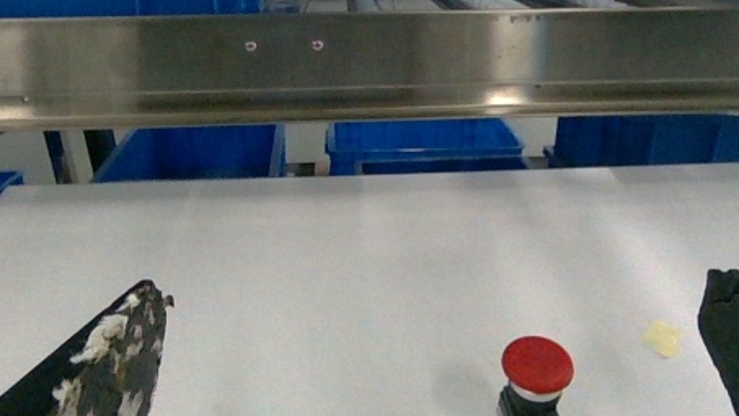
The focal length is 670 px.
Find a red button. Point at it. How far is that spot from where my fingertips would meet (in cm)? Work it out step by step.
Where the fingertips would meet: pixel (441, 302), depth ≈ 10.0 cm
Red button: pixel (539, 366), depth ≈ 35.2 cm
Forward = object depth - fingertip depth = 35.2 - 10.0 = 25.2 cm
Right of the fingertips ≈ 7.4 cm
Down from the fingertips ≈ 9.1 cm
Straight-line distance = sqrt(forward^2 + right^2 + down^2) = sqrt(25.2^2 + 7.4^2 + 9.1^2) = 27.8 cm
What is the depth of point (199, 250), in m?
0.556
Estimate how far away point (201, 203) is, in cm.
61.5
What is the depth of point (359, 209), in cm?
61.1
